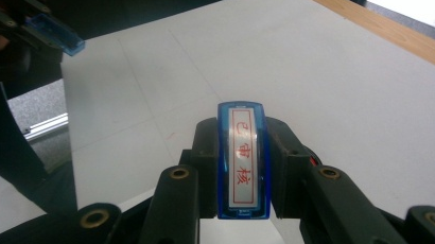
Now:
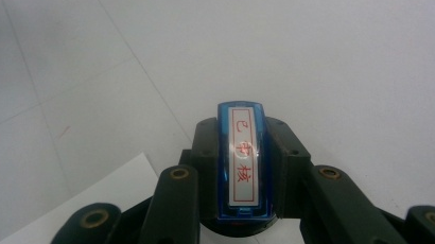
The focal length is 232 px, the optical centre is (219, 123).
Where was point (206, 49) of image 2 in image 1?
[263, 91]
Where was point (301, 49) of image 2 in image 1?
[329, 95]
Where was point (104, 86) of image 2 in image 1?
[195, 110]
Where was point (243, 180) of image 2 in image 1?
moved
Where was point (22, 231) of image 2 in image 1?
[149, 192]
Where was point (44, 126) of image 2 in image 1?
[157, 132]
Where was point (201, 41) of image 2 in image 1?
[259, 86]
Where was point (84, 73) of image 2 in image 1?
[181, 101]
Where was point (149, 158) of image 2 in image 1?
hidden
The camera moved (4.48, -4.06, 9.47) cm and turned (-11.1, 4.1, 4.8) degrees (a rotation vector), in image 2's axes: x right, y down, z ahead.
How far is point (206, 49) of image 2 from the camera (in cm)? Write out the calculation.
In image 1: (263, 91)
Lens distortion: small
With the camera's turn undone = (263, 91) rotated by (11.1, -4.1, -4.8) degrees = (243, 41)
Disparity in x = 243 - 206 = 37 px
Pixels from centre = 243 - 219 = 24 px
Depth = (focal length * move right - pixels from centre * move ahead) / disparity = (232 * 4.48 - 24 * 9.47) / 37 = (1039.36 - 227.28) / 37 = 812.08 / 37 = 21.9 cm
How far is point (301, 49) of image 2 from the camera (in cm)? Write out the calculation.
In image 1: (329, 95)
Lens distortion: small
With the camera's turn undone = (329, 95) rotated by (11.1, -4.1, -4.8) degrees = (309, 41)
Disparity in x = 309 - 301 = 8 px, too small to triangulate
Depth ≈ 21.2 cm
